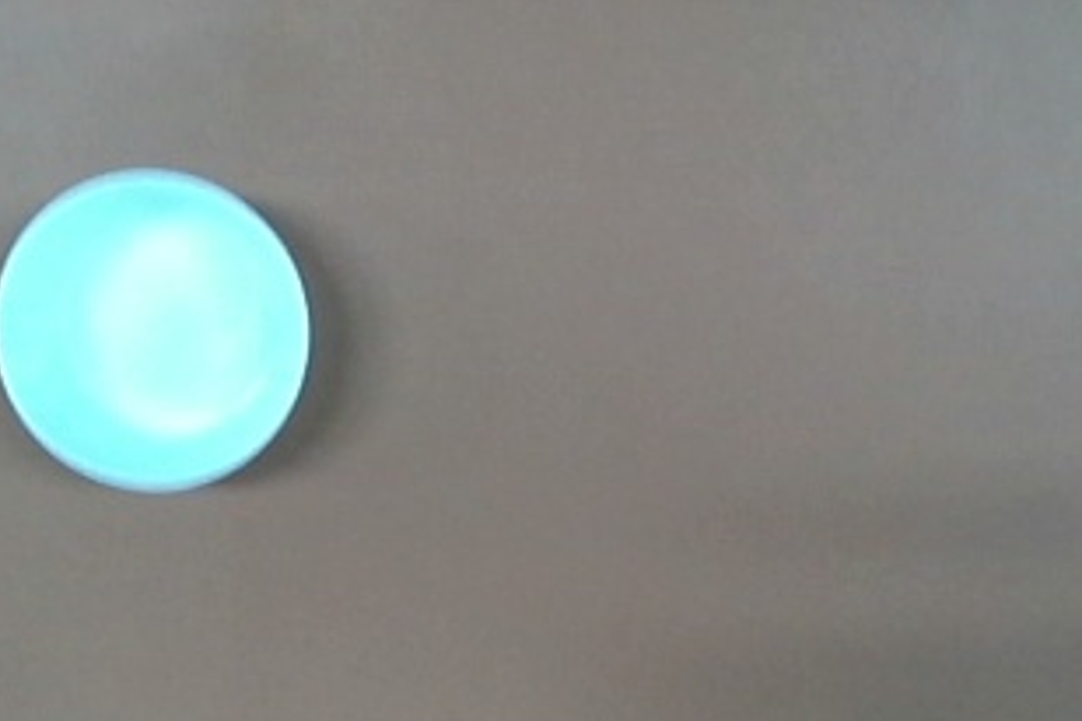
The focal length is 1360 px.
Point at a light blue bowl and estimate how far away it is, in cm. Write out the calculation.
Pixel: (155, 334)
Endpoints: (152, 173), (152, 491)
Span in the image = 491 - 173 = 318 px
True span ~ 12.5 cm
Distance = focal length * true span / span in the image = 1360 * 12.5 / 318 = 53.5 cm
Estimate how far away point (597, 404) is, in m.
0.57
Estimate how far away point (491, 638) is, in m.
0.58
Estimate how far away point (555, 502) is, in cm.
57.1
